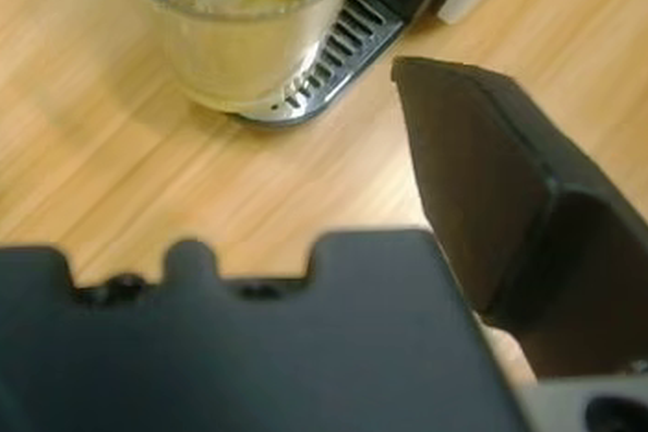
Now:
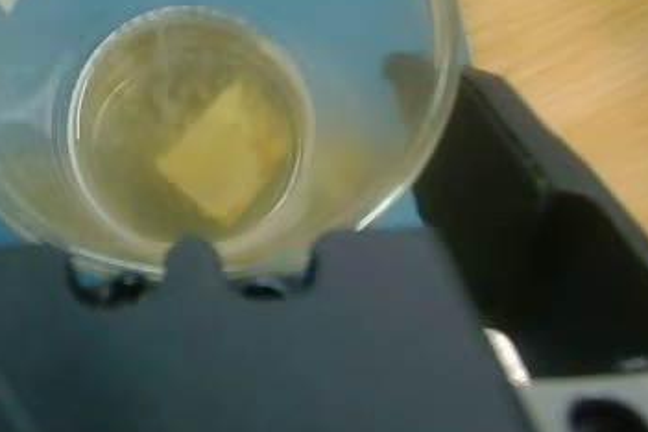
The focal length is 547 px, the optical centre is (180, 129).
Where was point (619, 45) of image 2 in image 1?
[31, 17]
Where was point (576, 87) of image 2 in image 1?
[9, 53]
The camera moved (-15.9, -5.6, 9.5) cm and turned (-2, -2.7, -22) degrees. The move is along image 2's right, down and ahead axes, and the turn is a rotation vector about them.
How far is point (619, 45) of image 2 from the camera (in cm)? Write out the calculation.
Match in image 1: (31, 17)
Lens distortion: small
Without the rotation = (31, 17) rotated by (2, 2.7, 22) degrees = (113, -44)
Parallax in x = 113 - 619 = -506 px
Pixels from centre = 113 - 180 = -67 px
Depth = (focal length * move right - pixels from centre * move ahead) / parallax = (547 * (-15.9) - (-67) * 9.5) / (-506) = (-8697.3 - (-636.5)) / (-506) = -8060.8 / (-506) = 15.9 cm
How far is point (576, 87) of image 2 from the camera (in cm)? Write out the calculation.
Match in image 1: (9, 53)
Lens distortion: small
Without the rotation = (9, 53) rotated by (2, 2.7, 22) degrees = (79, -19)
Parallax in x = 79 - 576 = -497 px
Pixels from centre = 79 - 180 = -101 px
Depth = (focal length * move right - pixels from centre * move ahead) / parallax = (547 * (-15.9) - (-101) * 9.5) / (-497) = (-8697.3 - (-959.5)) / (-497) = -7737.8 / (-497) = 15.6 cm
